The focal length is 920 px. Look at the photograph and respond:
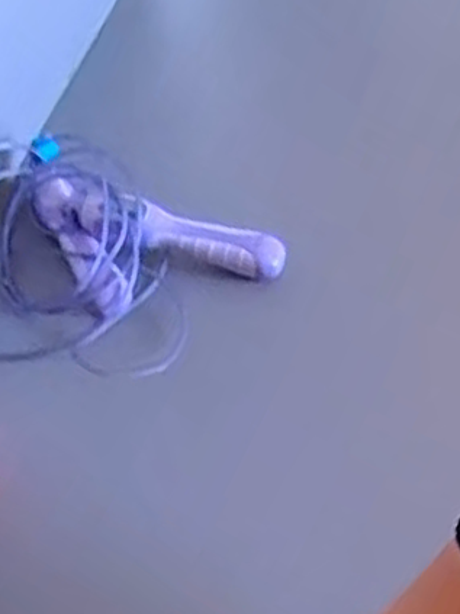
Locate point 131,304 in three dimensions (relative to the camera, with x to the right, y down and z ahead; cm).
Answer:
(-7.8, -0.1, 74.2)

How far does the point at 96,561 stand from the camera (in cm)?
65.8

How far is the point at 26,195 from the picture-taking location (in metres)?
0.803

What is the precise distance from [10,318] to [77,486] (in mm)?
156

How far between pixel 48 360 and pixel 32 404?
36mm

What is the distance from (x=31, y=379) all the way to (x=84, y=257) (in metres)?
0.115

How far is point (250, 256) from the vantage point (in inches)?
29.02

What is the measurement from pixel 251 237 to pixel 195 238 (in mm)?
45

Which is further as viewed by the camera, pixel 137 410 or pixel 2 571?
pixel 137 410

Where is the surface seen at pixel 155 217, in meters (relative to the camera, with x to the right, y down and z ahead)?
(-0.058, -0.069, 0.754)

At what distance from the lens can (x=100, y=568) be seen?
0.659m

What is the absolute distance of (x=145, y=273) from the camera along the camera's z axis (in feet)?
2.514

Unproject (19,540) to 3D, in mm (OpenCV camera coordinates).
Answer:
(-149, 165, 644)

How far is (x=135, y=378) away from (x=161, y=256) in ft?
0.372

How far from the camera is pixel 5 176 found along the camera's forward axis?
80.8 cm

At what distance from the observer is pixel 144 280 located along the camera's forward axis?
762 millimetres

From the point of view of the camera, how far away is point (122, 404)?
2.266ft

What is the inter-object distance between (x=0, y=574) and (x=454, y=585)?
1.161 ft

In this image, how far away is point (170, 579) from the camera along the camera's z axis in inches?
27.13
